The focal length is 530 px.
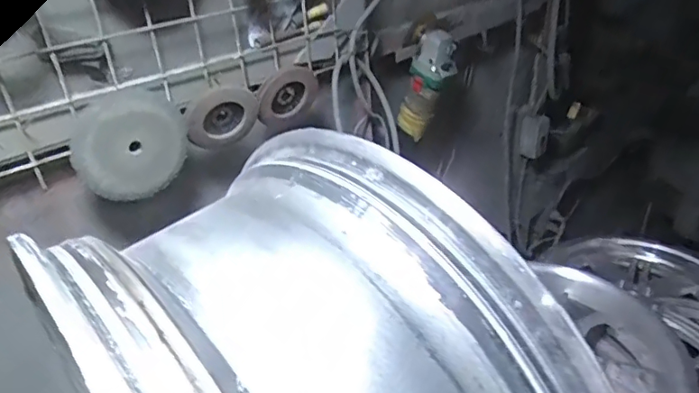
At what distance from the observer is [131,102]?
0.583 meters

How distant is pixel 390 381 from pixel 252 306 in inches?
3.64

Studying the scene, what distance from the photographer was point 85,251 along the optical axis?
0.336m

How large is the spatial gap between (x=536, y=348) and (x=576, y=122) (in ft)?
3.924

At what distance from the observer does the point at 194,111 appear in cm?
62.1

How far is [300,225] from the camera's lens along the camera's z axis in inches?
14.55

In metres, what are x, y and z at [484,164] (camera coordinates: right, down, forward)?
(0.314, -0.074, 1.223)

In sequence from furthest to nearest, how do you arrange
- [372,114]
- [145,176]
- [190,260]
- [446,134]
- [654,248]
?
[654,248], [446,134], [372,114], [145,176], [190,260]

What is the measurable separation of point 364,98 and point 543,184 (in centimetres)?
72.8

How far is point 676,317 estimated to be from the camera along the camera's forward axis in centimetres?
118.3

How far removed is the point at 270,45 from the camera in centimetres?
67.5

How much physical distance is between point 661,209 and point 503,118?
0.681 metres

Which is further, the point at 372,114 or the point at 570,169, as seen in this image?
the point at 570,169

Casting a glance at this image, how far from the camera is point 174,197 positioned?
0.681 metres

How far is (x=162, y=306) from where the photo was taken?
28.7 centimetres

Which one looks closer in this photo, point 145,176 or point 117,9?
point 117,9

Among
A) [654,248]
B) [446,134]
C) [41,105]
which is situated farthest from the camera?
[654,248]

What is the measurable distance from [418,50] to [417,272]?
0.625m

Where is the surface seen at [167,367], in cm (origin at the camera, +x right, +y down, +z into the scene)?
(-8.9, 8.3, 25.6)

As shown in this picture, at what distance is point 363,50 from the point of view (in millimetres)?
764

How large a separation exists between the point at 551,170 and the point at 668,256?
35.8 cm

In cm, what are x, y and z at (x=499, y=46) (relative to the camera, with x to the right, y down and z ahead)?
(28.4, -28.5, 100.1)

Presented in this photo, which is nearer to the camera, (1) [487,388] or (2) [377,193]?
(1) [487,388]
